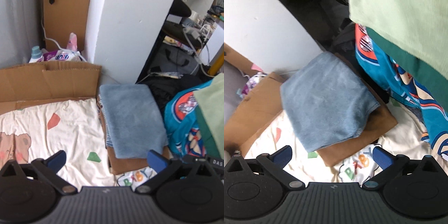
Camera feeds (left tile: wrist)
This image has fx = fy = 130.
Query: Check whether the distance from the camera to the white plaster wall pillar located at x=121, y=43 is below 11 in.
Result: no
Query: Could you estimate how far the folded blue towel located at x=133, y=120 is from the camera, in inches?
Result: I'd estimate 17.6 in.
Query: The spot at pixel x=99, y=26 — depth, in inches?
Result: 15.9 in, roughly.
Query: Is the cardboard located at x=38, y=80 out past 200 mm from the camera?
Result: yes
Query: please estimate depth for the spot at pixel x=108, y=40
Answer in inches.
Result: About 18.1 in.
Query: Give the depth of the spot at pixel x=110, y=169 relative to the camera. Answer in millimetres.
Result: That's 455 mm.
